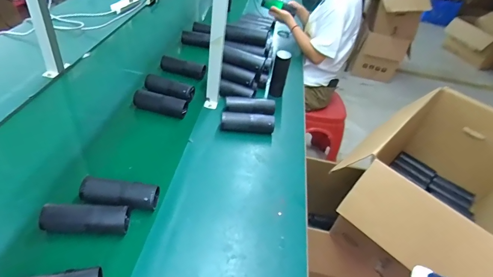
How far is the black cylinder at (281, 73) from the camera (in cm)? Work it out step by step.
Edges: (285, 50), (274, 97)
Actual span ≈ 16.9 cm
Span in the image = √((285 − 274)² + (97 − 50)²) = 48 px
Focal length ≈ 310 px
Depth = focal length × actual span / span in the image = 310 × 16.9 / 48 = 109.1 cm
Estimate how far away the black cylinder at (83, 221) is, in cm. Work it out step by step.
Edges: (39, 218), (129, 220)
Actual span ≈ 18.2 cm
Span in the image = √((129 − 39)² + (220 − 218)²) = 90 px
Depth = focal length × actual span / span in the image = 310 × 18.2 / 90 = 62.7 cm
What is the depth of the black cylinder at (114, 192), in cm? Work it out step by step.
Edges: (79, 188), (158, 198)
Actual span ≈ 17.7 cm
Span in the image = √((158 − 79)² + (198 − 188)²) = 80 px
Depth = focal length × actual span / span in the image = 310 × 17.7 / 80 = 68.6 cm
